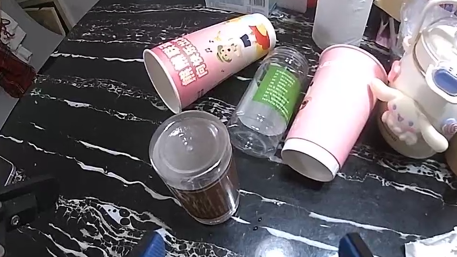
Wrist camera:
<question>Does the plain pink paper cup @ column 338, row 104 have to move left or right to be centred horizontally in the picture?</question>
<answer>left</answer>
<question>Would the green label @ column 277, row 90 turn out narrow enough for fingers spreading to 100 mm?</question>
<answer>yes</answer>
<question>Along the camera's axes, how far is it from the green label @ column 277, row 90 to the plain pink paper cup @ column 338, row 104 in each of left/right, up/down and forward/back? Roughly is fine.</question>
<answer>right by 59 mm; down by 18 mm; back by 26 mm</answer>
